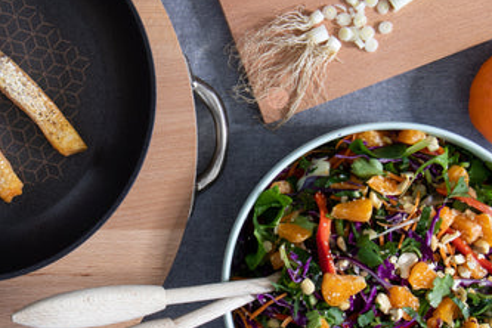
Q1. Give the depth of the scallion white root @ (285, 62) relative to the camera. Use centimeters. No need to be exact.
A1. 71 cm

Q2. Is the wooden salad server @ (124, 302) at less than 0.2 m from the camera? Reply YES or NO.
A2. NO

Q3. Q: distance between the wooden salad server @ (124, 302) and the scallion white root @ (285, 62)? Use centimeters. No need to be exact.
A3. 27 cm

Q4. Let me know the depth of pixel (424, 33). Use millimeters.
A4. 708 mm

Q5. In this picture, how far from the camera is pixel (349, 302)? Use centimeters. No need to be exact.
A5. 63 cm

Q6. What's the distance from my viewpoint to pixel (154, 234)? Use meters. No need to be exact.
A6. 0.65 m

